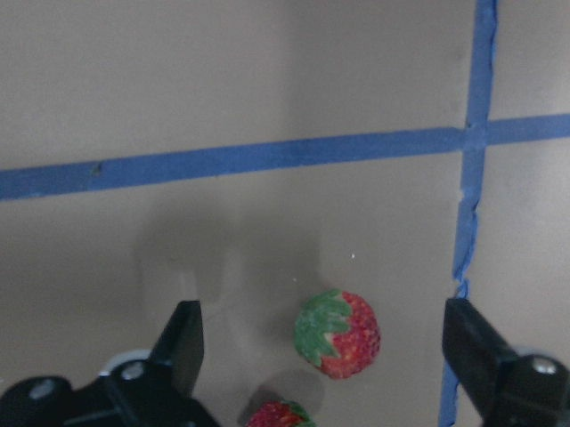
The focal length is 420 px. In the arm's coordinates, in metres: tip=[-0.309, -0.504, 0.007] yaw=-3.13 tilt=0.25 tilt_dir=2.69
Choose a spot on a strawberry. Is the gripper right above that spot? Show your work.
Strawberry: at (337, 331)
Where the gripper would land: (322, 313)
Offset right in the picture ≈ 0.002 m
Offset up in the picture ≈ 0.000 m
Picture right, in the arm's axes = (cos(yaw), sin(yaw)) = (cos(-3.13), sin(-3.13)) = (-1.000, -0.012)
Picture up, in the arm's axes = (-sin(yaw), cos(yaw)) = (0.012, -1.000)
Move = offset right × picture right + offset up × picture up = 0.002 × (-1.000, -0.012) + 0.000 × (0.012, -1.000) = (-0.002, 0.000) m
Goal = tip + move = (-0.309, -0.504) + (-0.002, 0.000) = (-0.311, -0.504) m
Distance to move = √((-0.002)² + 0.000²) = 0.002 m
Lined up (within 0.02 m)? 0.002 < 0.02, so yes
